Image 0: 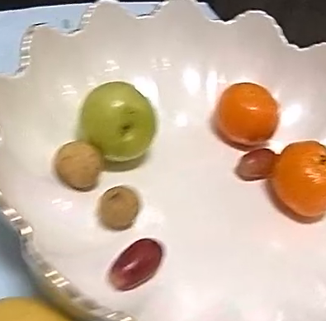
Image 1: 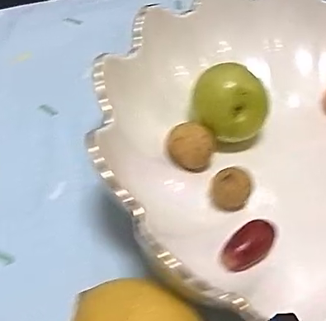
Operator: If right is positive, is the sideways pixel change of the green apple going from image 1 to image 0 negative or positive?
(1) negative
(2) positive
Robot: 1
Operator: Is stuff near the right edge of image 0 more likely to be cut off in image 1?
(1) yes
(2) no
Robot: 1
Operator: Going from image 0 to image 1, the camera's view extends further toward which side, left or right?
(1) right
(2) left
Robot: 2
